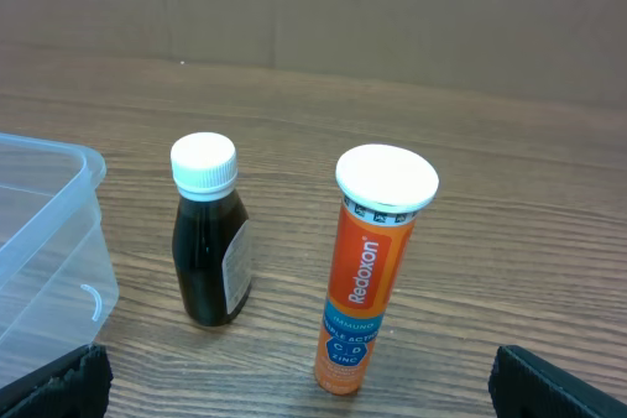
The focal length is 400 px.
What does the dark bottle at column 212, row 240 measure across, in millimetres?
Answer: 39mm
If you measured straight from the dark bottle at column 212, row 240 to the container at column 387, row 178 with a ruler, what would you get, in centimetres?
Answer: 10.1cm
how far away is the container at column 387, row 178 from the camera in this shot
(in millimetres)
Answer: 132mm
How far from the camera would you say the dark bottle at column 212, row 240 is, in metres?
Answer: 0.200m
